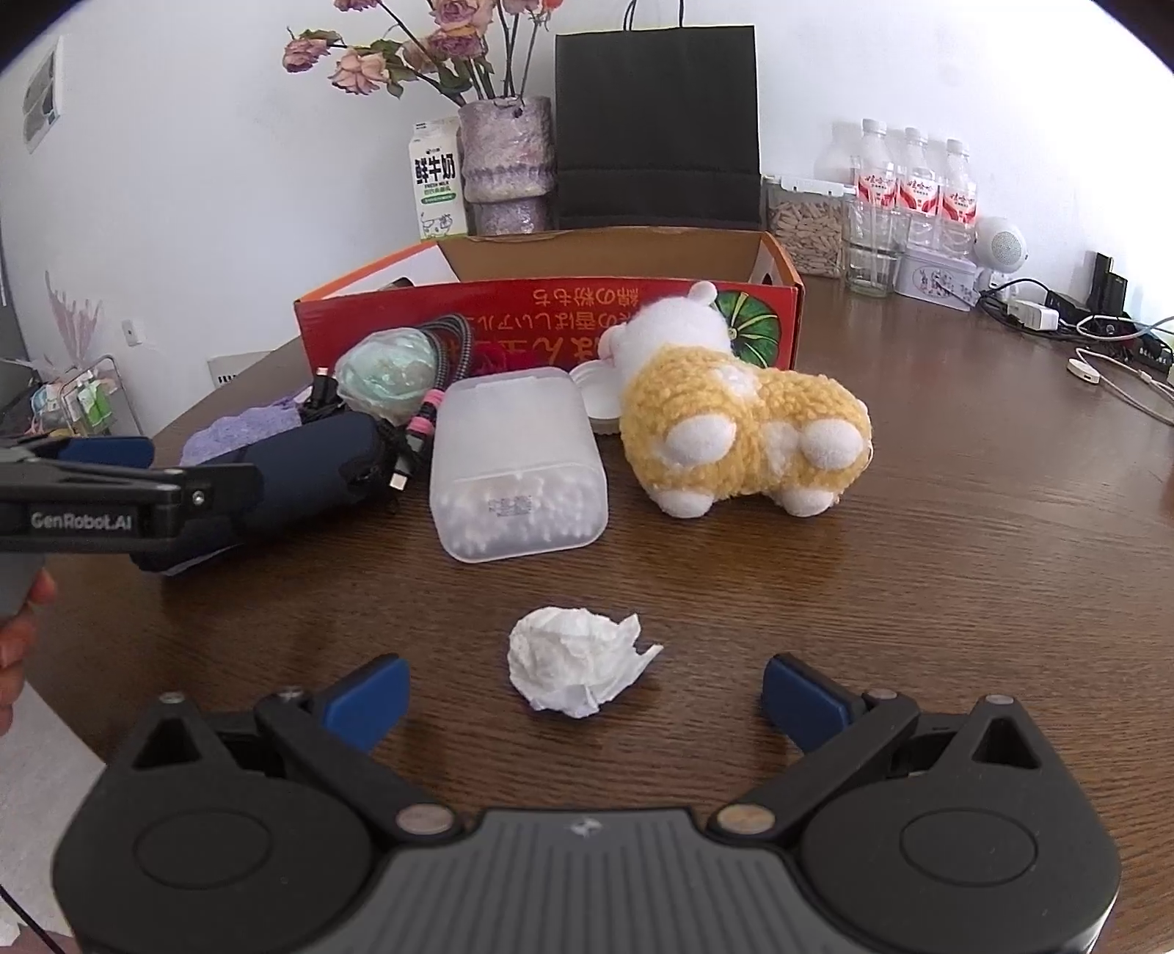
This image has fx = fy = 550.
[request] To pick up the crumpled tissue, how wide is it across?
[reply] About 41 millimeters, judging by the image.
